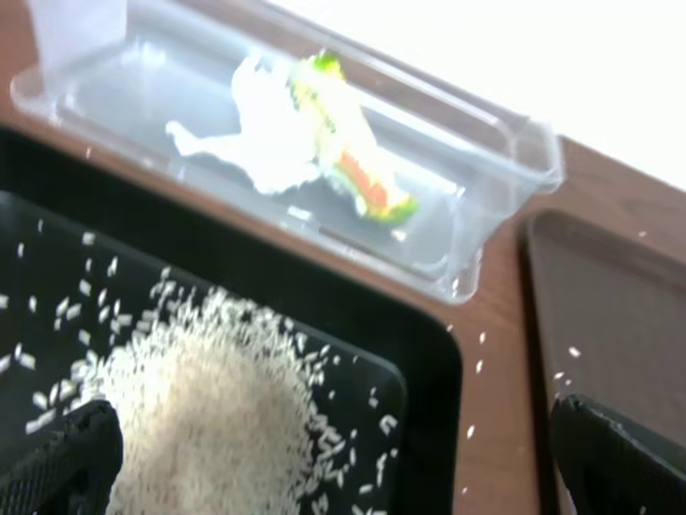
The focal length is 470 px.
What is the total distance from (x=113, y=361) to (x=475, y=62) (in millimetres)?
491

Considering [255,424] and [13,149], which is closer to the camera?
[255,424]

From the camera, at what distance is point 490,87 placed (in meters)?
0.545

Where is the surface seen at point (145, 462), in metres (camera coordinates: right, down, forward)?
(-0.079, 0.082, 0.183)

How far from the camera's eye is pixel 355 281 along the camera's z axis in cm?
23.3

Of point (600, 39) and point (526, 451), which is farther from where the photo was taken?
point (600, 39)

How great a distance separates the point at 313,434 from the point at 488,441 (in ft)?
0.317

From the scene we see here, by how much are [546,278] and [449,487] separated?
0.740ft

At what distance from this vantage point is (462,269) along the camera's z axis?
0.320 metres

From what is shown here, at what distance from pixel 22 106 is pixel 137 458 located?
0.240 metres

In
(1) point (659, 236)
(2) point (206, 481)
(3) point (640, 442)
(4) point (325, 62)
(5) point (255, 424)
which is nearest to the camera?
(3) point (640, 442)

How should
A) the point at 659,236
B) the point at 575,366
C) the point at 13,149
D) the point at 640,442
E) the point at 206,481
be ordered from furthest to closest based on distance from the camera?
the point at 659,236
the point at 575,366
the point at 13,149
the point at 206,481
the point at 640,442

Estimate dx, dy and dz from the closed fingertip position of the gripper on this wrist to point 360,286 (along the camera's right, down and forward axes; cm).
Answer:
(1.2, -1.9, 13.7)

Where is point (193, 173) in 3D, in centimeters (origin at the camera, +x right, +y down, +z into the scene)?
(-9.6, -5.4, 29.7)

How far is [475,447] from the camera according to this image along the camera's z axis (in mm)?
241

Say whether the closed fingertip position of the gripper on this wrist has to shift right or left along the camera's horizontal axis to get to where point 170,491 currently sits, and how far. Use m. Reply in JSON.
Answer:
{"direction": "left", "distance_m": 0.065}

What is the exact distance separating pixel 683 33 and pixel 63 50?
0.558m

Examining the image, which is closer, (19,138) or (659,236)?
(19,138)

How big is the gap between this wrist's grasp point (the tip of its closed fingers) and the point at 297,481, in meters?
0.122

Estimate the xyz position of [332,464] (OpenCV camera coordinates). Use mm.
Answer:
(-5, 93, 208)

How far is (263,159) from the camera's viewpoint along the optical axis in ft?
0.984

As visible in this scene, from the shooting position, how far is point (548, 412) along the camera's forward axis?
0.272 m

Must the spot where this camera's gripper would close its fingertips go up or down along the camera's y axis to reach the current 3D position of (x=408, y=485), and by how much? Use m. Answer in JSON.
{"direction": "down", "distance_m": 0.066}

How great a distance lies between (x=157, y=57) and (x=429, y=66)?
308 mm

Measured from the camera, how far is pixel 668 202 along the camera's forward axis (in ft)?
1.762

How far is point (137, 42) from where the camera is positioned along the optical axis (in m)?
0.370

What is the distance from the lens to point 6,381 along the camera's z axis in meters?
0.185
